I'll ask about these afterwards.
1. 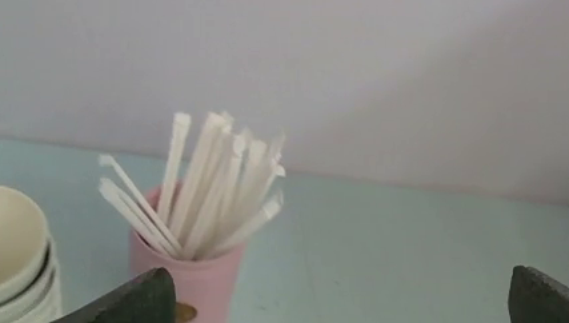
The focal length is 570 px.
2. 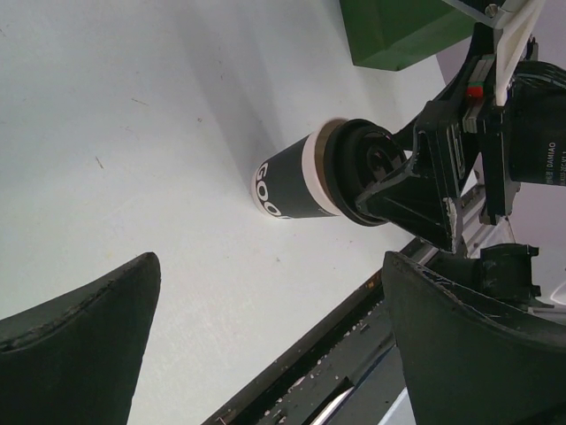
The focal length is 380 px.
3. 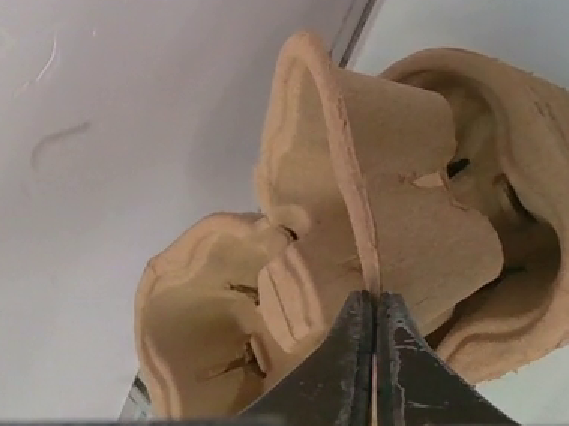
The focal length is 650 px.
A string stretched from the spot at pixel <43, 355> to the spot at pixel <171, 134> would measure 7 in.
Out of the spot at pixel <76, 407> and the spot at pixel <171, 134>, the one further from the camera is the spot at pixel <76, 407>.
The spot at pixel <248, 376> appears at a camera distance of 12 in.
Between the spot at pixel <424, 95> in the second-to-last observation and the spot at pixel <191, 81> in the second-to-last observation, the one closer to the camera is the spot at pixel <191, 81> in the second-to-last observation.
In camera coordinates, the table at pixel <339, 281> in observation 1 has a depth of 28 in.
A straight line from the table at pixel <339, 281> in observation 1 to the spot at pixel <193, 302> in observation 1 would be 10 in long.
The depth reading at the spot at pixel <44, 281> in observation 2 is 11 in.
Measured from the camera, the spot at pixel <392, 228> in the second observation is 21 in away.
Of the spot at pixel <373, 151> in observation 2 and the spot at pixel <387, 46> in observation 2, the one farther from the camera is the spot at pixel <387, 46> in observation 2.
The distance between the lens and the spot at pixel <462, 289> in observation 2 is 4 in.
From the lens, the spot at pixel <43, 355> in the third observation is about 17 in away.
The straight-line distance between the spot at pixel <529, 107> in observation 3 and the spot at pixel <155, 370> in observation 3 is 8 in.
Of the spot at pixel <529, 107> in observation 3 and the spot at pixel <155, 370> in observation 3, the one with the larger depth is the spot at pixel <155, 370> in observation 3.
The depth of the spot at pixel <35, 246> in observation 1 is 15 in.
